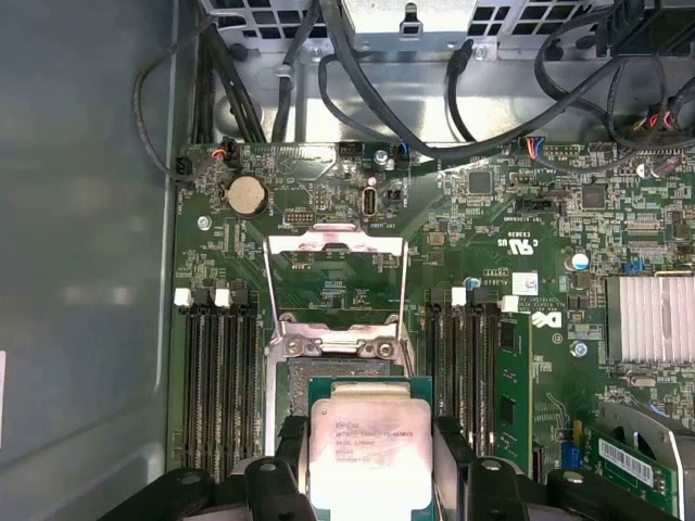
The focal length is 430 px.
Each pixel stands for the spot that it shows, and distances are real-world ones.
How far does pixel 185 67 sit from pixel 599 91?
0.742 feet

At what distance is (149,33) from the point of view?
0.21 m

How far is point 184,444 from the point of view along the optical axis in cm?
22.0

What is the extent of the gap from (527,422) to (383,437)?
0.245 ft

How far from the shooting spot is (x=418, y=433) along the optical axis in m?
0.15

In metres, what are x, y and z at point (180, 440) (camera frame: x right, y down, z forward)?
(-0.085, 0.091, 0.222)

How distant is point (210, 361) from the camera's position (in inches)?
8.77

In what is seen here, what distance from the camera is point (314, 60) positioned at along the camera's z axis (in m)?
0.25

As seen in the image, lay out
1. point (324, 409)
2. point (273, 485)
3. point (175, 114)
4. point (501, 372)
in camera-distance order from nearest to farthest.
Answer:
point (273, 485) → point (324, 409) → point (501, 372) → point (175, 114)

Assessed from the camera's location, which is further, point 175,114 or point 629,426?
point 175,114

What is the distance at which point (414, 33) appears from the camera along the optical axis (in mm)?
152

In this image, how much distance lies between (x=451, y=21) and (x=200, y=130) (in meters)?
0.16

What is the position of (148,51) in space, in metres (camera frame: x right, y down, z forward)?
(-0.095, -0.103, 0.206)

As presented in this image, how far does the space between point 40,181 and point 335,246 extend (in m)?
0.13

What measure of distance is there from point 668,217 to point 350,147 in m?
0.17

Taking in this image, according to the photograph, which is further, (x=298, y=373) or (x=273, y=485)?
(x=298, y=373)

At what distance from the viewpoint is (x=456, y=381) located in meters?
0.22

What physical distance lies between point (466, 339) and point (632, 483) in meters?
0.09

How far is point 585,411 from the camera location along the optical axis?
0.21 m

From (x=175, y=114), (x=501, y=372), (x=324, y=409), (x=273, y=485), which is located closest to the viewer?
(x=273, y=485)

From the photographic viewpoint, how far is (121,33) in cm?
18.3

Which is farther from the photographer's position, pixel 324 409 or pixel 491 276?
pixel 491 276

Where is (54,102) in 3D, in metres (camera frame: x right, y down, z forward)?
(-0.097, -0.055, 0.143)
